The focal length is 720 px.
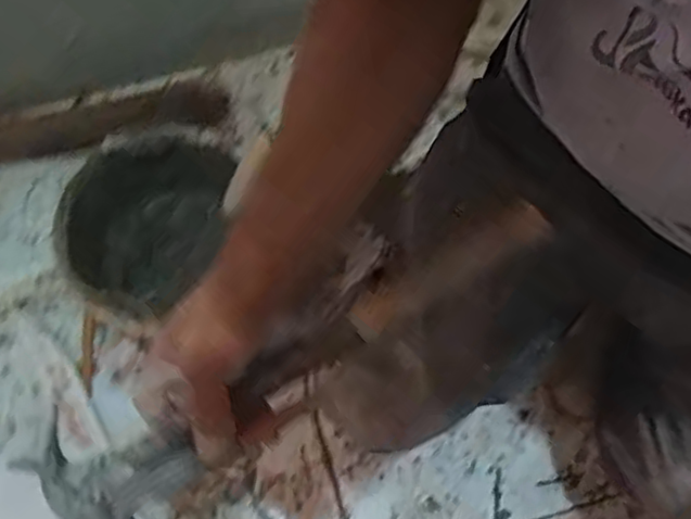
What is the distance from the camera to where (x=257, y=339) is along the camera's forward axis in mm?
422

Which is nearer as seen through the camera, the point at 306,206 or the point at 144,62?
the point at 306,206

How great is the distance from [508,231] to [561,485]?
0.690 m

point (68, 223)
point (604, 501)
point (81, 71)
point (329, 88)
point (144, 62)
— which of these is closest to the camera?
point (329, 88)

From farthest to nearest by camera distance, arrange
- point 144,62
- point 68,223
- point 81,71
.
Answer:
point 144,62
point 81,71
point 68,223

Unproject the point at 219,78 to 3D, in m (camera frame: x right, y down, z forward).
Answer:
(-0.216, -0.308, 1.232)

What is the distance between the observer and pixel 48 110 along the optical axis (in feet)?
3.879

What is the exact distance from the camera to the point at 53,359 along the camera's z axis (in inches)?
41.76

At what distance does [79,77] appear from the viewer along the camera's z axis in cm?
118.5

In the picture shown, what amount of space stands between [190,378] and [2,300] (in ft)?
2.628

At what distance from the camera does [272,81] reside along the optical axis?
1232 millimetres

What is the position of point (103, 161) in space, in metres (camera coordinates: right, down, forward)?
(-0.310, -0.126, 0.913)

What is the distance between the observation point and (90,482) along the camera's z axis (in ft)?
1.396

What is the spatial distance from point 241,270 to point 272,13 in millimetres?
1252

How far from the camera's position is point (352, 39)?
416 millimetres

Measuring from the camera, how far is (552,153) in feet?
1.842

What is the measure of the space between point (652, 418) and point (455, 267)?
0.304 meters

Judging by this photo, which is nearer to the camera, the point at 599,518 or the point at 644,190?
the point at 644,190

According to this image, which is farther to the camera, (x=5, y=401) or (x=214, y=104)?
(x=214, y=104)

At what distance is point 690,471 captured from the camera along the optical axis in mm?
641

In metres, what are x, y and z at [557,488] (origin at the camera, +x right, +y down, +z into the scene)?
(0.293, 0.318, 1.022)

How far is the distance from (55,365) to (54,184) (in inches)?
11.64

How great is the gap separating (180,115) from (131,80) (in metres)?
0.165
